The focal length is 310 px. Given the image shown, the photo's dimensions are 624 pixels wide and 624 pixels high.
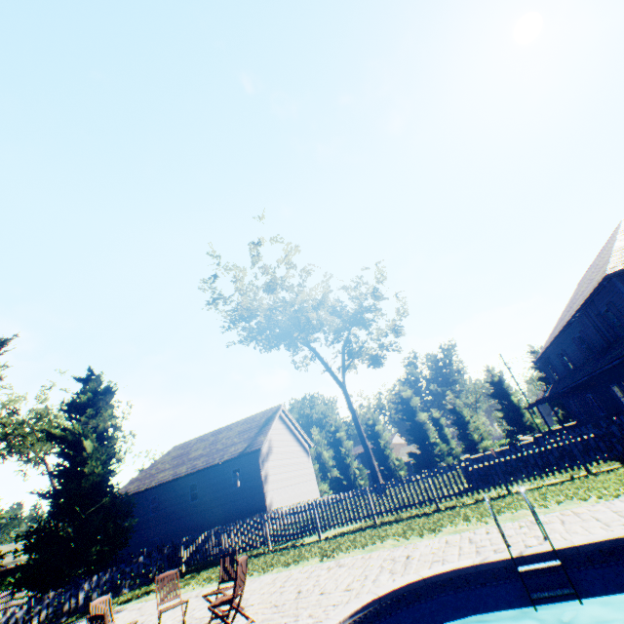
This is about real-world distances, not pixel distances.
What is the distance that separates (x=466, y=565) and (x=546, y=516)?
10.1ft

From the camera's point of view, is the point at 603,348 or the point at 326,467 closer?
the point at 603,348

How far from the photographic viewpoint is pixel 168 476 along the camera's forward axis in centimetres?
3111

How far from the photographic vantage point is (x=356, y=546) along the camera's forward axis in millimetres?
10047

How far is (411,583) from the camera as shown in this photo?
5.77m

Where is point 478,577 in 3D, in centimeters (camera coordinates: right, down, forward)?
(302, 483, 567)

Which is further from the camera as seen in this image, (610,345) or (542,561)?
(610,345)

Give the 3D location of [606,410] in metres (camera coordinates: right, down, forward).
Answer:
(20.68, 6.94, 21.88)

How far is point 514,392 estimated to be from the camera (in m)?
37.4

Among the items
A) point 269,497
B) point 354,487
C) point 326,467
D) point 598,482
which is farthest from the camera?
point 326,467

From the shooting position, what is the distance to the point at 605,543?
5117 mm

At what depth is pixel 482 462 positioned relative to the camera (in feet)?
40.0

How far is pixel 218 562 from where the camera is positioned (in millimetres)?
14969

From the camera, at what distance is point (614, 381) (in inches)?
751

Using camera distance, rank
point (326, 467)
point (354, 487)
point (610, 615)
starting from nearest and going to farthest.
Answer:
point (610, 615) < point (354, 487) < point (326, 467)

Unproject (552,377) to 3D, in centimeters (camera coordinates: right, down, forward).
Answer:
(2276, 623, 2955)

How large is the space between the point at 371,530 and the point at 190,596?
6.49 m

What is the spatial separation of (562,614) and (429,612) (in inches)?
82.2

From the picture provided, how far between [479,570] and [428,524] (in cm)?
478

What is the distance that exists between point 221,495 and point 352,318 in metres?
19.6

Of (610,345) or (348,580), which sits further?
(610,345)

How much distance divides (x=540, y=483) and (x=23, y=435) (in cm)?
4325

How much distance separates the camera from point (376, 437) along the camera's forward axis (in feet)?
136
